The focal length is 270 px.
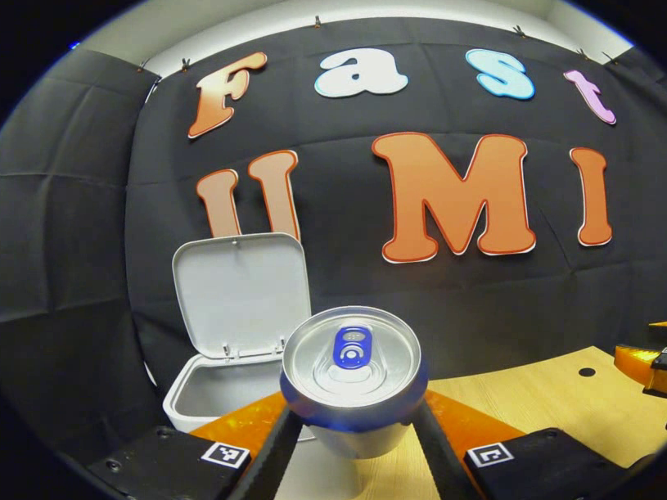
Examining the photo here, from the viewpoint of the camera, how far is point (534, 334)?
0.487m

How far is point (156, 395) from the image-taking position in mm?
604

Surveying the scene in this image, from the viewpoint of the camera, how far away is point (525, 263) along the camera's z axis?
47.9cm

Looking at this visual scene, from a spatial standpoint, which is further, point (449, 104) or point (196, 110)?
point (196, 110)

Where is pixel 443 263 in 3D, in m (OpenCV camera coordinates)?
(0.238, 0.033, 0.532)

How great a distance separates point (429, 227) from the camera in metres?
0.527

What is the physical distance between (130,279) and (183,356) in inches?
13.81

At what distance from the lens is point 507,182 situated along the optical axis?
0.463 meters

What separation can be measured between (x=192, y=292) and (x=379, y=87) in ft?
2.088

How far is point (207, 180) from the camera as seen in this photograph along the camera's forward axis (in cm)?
64.2

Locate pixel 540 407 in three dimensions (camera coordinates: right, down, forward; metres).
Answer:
(0.420, 0.364, 0.313)

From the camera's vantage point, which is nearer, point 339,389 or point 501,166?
point 339,389

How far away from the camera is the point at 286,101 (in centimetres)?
58.2

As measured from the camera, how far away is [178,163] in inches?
26.75

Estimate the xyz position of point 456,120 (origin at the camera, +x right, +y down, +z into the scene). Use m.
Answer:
(0.270, -0.340, 0.481)

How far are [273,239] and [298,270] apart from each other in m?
0.069

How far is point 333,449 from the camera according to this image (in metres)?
0.112

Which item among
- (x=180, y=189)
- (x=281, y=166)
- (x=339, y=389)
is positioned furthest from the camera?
(x=180, y=189)

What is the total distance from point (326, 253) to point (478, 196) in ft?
1.197

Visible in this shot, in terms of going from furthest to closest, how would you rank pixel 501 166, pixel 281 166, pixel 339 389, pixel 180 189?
1. pixel 180 189
2. pixel 281 166
3. pixel 501 166
4. pixel 339 389

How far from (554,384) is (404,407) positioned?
0.623 meters
